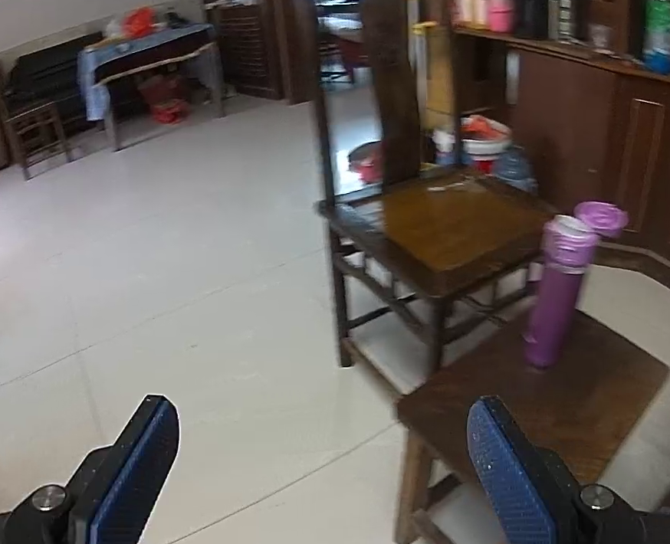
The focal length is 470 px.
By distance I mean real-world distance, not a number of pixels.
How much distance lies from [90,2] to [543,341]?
15.858ft

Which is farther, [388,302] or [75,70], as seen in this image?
[75,70]

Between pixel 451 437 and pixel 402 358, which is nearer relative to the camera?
pixel 451 437

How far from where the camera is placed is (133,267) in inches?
68.48

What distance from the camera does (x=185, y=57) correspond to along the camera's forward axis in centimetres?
306.0

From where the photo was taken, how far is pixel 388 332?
131.4 centimetres

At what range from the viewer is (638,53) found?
4.009ft

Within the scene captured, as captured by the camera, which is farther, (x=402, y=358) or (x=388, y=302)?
(x=402, y=358)

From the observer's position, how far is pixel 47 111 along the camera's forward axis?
2.933m

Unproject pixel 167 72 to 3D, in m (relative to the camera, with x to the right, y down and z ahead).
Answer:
(-1.355, -1.630, 3.440)

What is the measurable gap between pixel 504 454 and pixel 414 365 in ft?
3.793

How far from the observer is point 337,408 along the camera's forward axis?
113.6cm

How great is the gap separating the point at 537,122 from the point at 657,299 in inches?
29.80

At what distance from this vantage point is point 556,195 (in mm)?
1599

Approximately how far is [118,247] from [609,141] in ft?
6.337

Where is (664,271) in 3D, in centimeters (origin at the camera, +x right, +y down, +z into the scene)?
(118.9, -0.4, 140.8)

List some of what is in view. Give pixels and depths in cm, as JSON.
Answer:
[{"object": "low wooden stool", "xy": [596, 409], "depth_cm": 52.7}, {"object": "purple flask", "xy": [553, 290], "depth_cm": 53.6}]

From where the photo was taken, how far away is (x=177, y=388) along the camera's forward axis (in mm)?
1216
